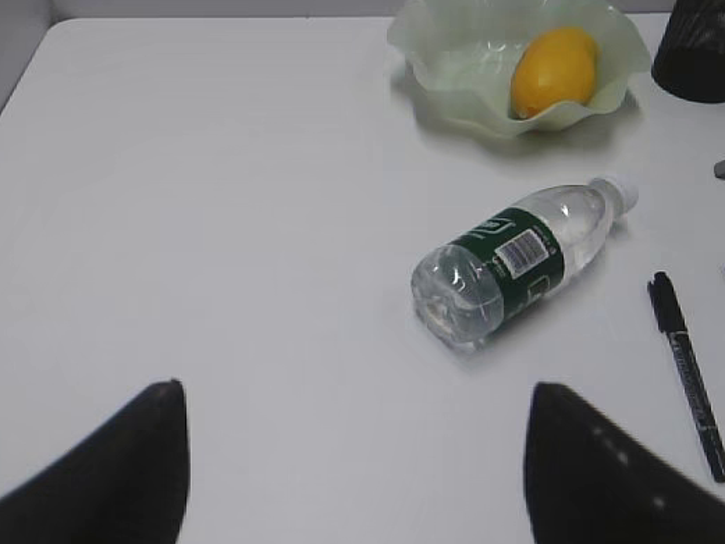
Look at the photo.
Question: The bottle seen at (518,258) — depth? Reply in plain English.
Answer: The z-distance from the camera to the bottle seen at (518,258) is 40.9 centimeters.

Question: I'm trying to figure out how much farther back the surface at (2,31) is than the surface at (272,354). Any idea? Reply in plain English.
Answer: Taking the surface at (272,354) as the reference, the surface at (2,31) is farther away by 15.1 centimeters.

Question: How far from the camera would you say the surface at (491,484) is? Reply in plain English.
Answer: The surface at (491,484) has a depth from the camera of 37.1 centimeters.

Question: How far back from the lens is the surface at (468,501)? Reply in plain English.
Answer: Looking through the camera, the surface at (468,501) is about 36.5 centimeters away.

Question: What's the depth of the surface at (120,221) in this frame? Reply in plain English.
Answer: The distance from the camera to the surface at (120,221) is 49.3 centimeters.

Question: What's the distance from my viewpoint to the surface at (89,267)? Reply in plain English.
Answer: The surface at (89,267) lies at roughly 46.2 centimeters from the camera.

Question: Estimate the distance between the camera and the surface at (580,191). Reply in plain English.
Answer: The surface at (580,191) is at a depth of 45.2 centimeters.

